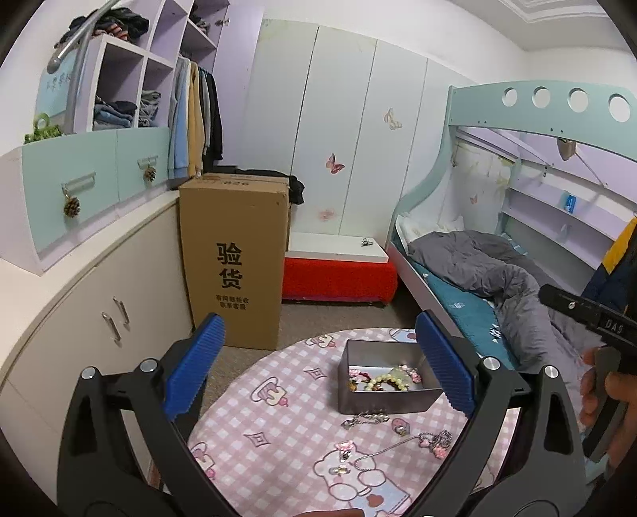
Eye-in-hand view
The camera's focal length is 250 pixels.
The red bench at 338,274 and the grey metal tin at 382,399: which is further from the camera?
the red bench

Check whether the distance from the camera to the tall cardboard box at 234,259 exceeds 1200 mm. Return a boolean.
false

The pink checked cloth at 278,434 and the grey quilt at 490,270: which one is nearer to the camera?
the pink checked cloth

